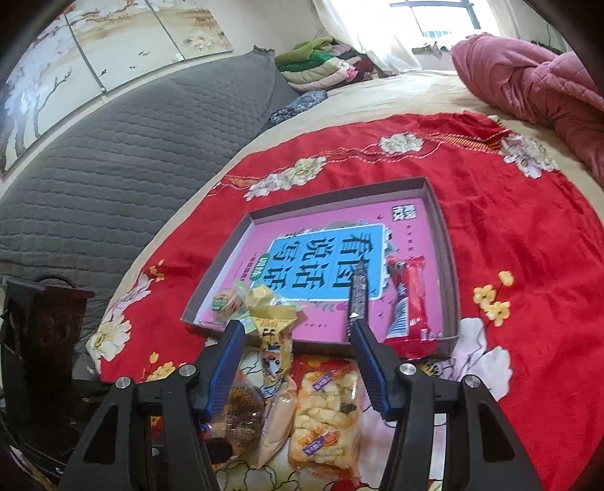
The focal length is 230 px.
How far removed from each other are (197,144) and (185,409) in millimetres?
1031

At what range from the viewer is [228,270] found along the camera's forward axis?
349 mm

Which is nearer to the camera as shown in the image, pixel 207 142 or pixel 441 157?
pixel 441 157

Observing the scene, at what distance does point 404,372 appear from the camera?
0.07m

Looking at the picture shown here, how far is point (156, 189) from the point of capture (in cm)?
68.4

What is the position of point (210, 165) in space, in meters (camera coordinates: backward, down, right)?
(-0.877, -0.420, -0.378)

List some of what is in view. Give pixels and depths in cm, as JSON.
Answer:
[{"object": "dark bar", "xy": [359, 291], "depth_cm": 18.6}, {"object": "shallow box tray", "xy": [451, 287], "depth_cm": 15.9}, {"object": "grey padded headboard", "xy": [113, 159], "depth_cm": 54.1}, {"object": "yellow packet", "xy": [276, 348], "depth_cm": 16.3}, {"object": "puffed-snack bag", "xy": [325, 408], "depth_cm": 14.3}, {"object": "red bar", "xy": [412, 298], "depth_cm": 15.7}]

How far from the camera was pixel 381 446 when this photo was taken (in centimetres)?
12.1

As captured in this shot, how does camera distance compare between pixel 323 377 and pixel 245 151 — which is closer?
pixel 323 377

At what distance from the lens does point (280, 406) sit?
0.14m

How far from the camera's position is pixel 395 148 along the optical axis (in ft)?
1.26

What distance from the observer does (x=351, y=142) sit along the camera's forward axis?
1.582 feet

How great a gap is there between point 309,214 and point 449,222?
0.21 meters

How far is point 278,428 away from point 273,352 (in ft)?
0.20

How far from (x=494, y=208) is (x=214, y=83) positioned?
4.332 feet

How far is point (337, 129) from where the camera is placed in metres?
0.57

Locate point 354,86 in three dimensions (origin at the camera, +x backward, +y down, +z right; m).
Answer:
(-1.218, -1.225, 0.378)

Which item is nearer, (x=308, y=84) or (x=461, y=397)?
(x=461, y=397)
